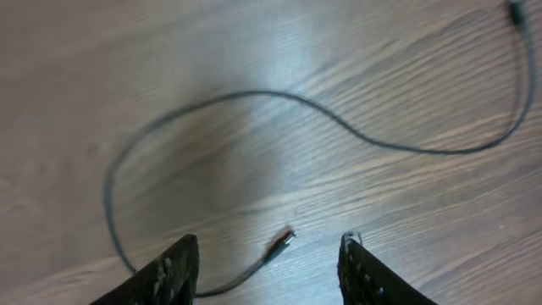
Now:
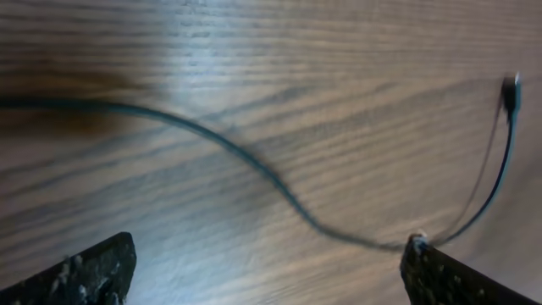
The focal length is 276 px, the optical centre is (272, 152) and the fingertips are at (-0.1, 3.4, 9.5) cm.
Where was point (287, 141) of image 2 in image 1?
[331, 92]
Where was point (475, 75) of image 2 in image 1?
[469, 10]
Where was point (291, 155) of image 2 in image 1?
[336, 99]
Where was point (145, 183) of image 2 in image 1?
[266, 126]
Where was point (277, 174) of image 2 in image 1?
[331, 111]
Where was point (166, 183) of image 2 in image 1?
[275, 125]
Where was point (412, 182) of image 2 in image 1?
[437, 101]
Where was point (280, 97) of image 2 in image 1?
[320, 71]
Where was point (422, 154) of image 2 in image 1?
[438, 79]
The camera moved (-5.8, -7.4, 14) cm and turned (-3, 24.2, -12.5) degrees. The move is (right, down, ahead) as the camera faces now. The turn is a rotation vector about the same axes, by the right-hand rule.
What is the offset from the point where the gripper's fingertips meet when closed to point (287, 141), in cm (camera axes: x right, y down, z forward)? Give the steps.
Match in image 1: (331, 92)
Lens distortion: small
With the camera's turn undone = (331, 92) rotated by (3, -24.2, 12.5) degrees = (227, 79)
Disparity in y = 79 - 141 = -62 px
Pixels from centre = 79 - 152 = -73 px
Depth = (focal length * move down - pixels from centre * move ahead) / disparity = (276 * (-7.4) - (-73) * 14) / (-62) = (-2042.4 - (-1022)) / (-62) = -1020.4 / (-62) = 16.5 cm
Right of the camera = (x - centre x) * depth / focal length = (287 - 272) * 16.5 / 276 = 0.9 cm
Down from the camera = (y - centre y) * depth / focal length = (141 - 152) * 16.5 / 276 = -0.7 cm
From the fingertips = (right, down, depth) - fingertips = (0.9, -0.7, 16.5) - (-0.1, 3.4, 9.5) = (1.0, -4.1, 7.0) cm
Is that point where the fingertips would close? no
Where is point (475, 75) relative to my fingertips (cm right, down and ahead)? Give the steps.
Match in image 1: (469, 10)
Lens distortion: small
With the camera's turn undone = (469, 10) rotated by (3, -24.2, 12.5) degrees = (352, 48)
Disparity in x = 352 - 475 = -123 px
Pixels from centre = 352 - 272 = 80 px
Depth = (focal length * move right - pixels from centre * move ahead) / disparity = (276 * (-5.8) - 80 * 14) / (-123) = (-1600.8 - 1120) / (-123) = -2720.8 / (-123) = 22.1 cm
Right of the camera: about 16.5 cm
Down from the camera: about -6.3 cm
From the fingertips = (right, down, depth) - fingertips = (16.5, -6.3, 22.1) - (-0.1, 3.4, 9.5) = (16.6, -9.7, 12.6) cm
Is that point where the fingertips would close? no
